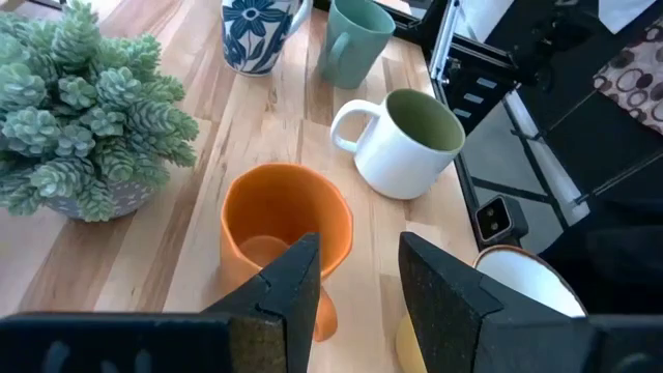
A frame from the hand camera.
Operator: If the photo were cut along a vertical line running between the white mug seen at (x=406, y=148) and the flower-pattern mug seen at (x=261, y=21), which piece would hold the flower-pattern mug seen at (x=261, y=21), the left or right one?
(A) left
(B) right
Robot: (A)
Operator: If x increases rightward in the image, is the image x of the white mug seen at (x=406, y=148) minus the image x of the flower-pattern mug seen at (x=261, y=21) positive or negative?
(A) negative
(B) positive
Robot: (B)
